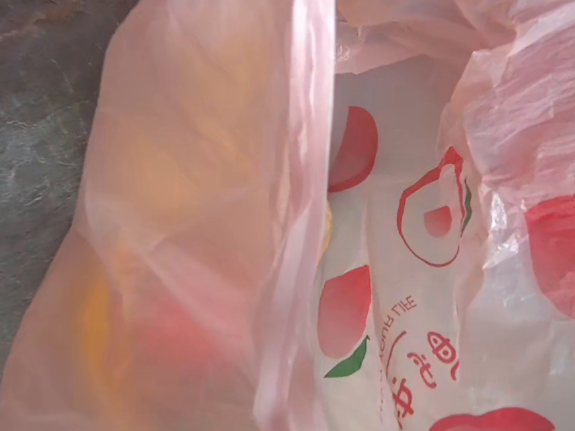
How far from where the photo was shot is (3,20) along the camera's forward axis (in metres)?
0.295

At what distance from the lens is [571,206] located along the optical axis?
0.148 meters

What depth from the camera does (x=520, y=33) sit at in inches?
5.06

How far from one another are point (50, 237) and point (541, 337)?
277mm

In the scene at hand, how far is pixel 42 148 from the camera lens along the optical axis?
297mm

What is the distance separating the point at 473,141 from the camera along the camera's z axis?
159mm

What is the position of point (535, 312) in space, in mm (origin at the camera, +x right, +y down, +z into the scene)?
(95, 34, 166)

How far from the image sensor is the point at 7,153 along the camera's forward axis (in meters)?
0.293

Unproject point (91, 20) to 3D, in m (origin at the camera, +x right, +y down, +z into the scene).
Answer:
(-0.126, -0.119, 0.305)

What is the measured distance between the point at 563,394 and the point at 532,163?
7.9 cm

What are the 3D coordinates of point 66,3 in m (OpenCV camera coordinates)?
(-0.141, -0.128, 0.302)

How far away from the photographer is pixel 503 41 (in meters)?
0.136

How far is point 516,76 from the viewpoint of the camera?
5.45 inches

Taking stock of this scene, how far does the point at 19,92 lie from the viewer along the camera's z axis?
0.970ft
